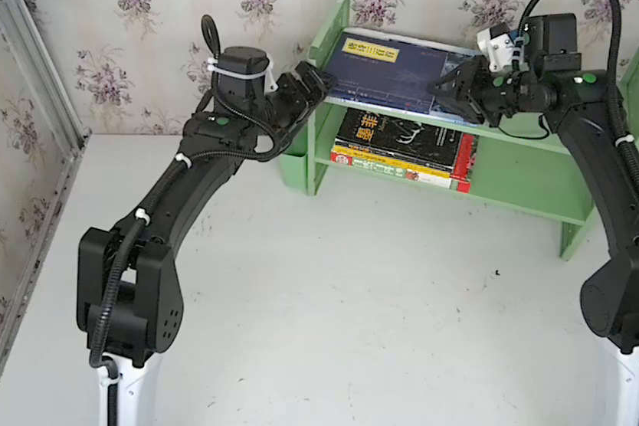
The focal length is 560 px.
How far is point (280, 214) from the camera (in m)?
1.114
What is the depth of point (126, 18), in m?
1.097
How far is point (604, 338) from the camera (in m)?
0.606
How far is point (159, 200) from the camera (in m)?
0.598
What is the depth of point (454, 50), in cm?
98.7
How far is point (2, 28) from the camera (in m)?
1.006
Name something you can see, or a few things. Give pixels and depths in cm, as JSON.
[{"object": "black book yellow title", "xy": [381, 133], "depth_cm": 99.6}]
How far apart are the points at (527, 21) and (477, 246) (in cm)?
46.5
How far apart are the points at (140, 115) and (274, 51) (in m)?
0.344
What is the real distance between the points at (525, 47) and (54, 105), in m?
0.925
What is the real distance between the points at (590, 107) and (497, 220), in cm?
49.3
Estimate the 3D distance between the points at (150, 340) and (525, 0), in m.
0.911
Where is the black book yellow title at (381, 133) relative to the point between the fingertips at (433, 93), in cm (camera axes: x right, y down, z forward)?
-7.0, 5.3, 11.1
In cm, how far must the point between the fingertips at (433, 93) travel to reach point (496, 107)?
12.4
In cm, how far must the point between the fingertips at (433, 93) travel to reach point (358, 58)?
14.6
